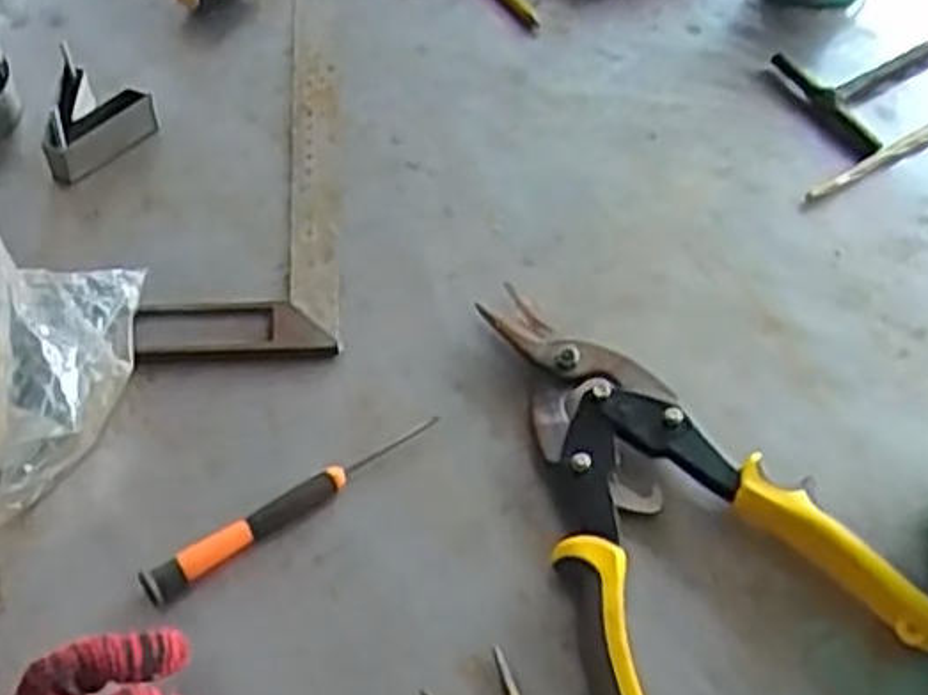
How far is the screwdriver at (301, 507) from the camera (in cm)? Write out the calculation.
Opposite edges: (141, 587), (437, 420)
Physical size parallel to the image plane ~ 14.7 cm
Apparent size = sqrt((437 - 141)**2 + (587 - 420)**2) = 340 px
Focal length ~ 1110 px
Depth = focal length * physical size / apparent size = 1110 * 14.7 / 340 = 48.0 cm
